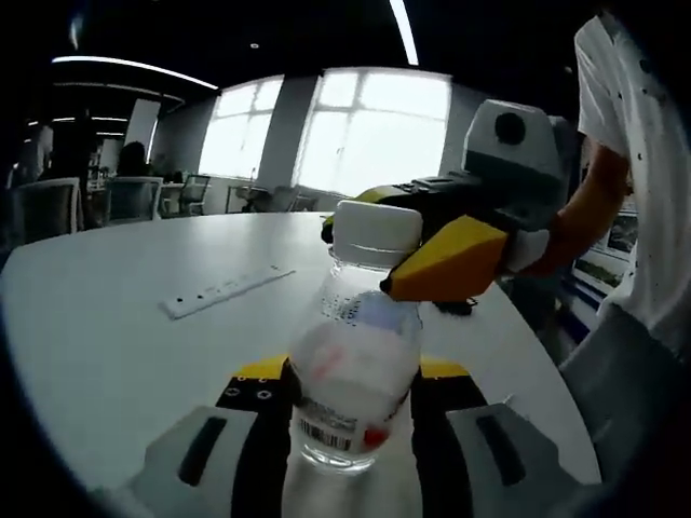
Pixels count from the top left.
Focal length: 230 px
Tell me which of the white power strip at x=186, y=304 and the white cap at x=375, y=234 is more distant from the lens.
Looks like the white power strip.

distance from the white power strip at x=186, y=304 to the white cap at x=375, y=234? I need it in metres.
Somewhere around 0.304 metres.

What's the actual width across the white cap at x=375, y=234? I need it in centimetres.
Roughly 2.1 centimetres.

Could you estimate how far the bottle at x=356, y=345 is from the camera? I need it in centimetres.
I'd say 7.9 centimetres.

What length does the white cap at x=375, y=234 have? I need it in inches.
Maybe 1.2 inches.

